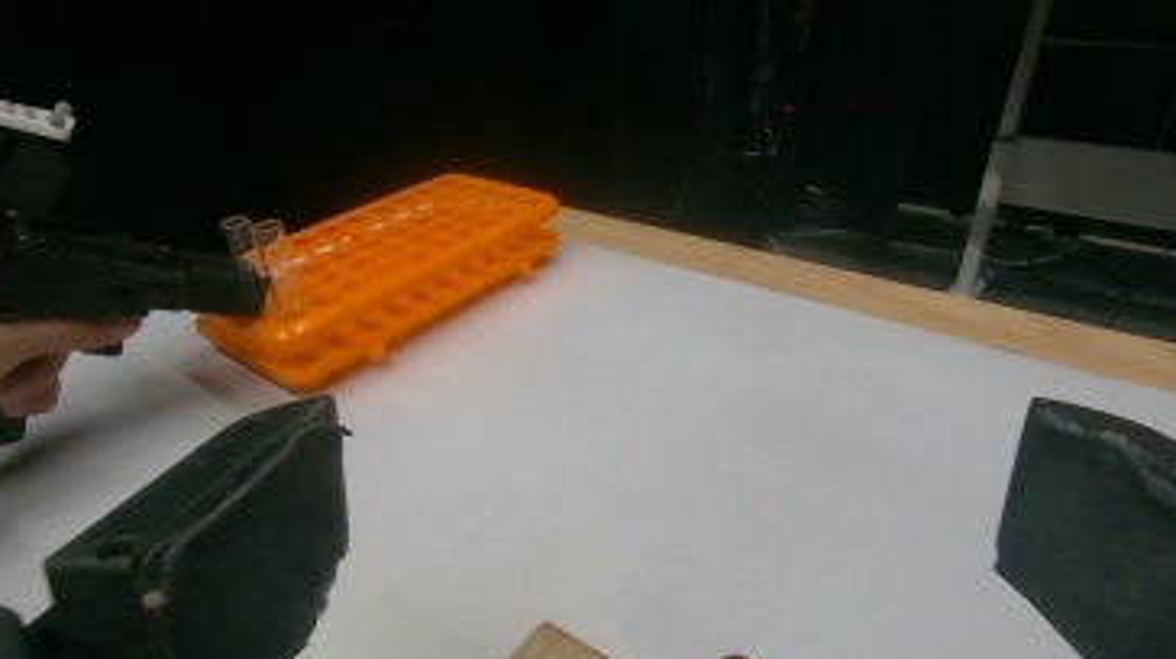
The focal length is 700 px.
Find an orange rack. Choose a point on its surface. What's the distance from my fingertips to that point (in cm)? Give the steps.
Where the fingertips would meet: pixel (655, 427), depth ≈ 11.2 cm
Orange rack: pixel (389, 266), depth ≈ 44.7 cm
Ahead = object depth - fingertip depth = 44.7 - 11.2 = 33.5 cm
Right of the fingertips ≈ -14.3 cm
Down from the fingertips ≈ -8.3 cm
Straight-line distance = √(ahead² + right² + down²) = √(33.5² + (-14.3)² + (-8.3)²) = 37.4 cm
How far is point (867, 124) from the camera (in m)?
1.716
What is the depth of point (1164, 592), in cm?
6.8
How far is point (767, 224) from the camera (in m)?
2.032
